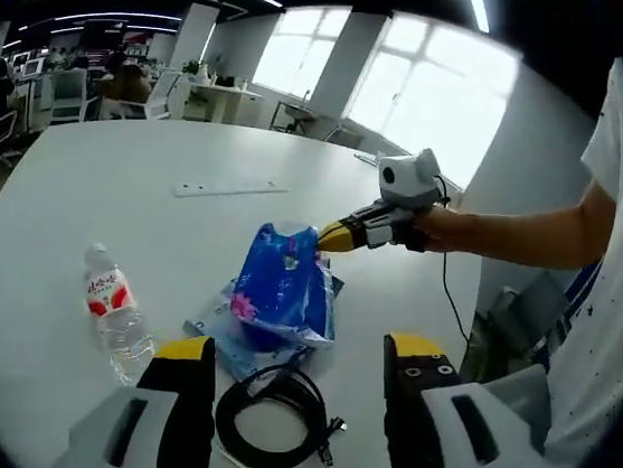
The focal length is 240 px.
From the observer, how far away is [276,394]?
0.197 meters

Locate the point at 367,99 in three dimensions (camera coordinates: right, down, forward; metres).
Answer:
(0.715, -1.674, 2.541)

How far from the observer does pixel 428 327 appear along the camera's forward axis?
0.385 meters

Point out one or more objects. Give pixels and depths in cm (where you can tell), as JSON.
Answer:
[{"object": "white table", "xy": [79, 194]}, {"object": "coiled black cable", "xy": [271, 418]}, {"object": "flat blue pack", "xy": [242, 356], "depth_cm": 20.9}, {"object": "blue plastic bag", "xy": [284, 288]}, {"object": "strip", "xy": [228, 188], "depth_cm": 49.2}, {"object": "clear water bottle", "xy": [115, 314]}]

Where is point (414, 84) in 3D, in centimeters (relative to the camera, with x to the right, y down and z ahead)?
(119.4, -169.0, 210.6)

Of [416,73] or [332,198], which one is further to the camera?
[416,73]

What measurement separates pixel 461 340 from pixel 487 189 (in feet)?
6.815

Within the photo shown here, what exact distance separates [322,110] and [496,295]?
3.121m

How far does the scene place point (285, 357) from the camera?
0.227 meters

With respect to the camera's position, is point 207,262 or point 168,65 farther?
point 168,65

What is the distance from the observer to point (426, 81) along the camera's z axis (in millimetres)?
1995

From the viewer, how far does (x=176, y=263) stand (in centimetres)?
27.9

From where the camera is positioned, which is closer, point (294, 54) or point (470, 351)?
point (470, 351)

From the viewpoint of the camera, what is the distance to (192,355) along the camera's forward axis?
8.1 cm

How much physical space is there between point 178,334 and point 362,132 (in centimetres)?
286.4

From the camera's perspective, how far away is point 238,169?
0.598 m

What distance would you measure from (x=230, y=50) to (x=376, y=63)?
3.995 meters

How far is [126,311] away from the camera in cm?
15.1
